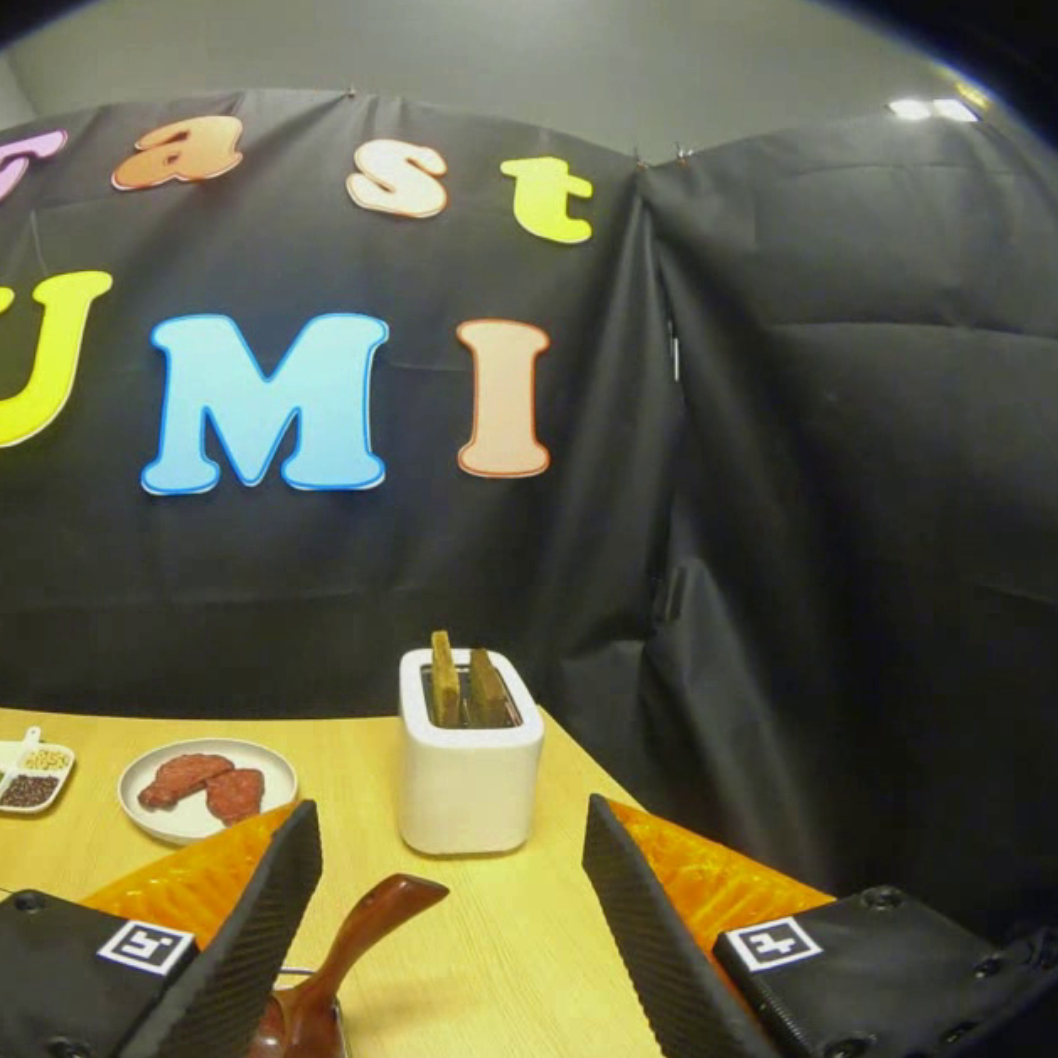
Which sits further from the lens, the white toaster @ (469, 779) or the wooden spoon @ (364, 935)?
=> the white toaster
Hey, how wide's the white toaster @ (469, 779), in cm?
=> 11.1 cm
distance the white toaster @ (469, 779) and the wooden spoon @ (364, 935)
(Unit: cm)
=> 22.3 cm
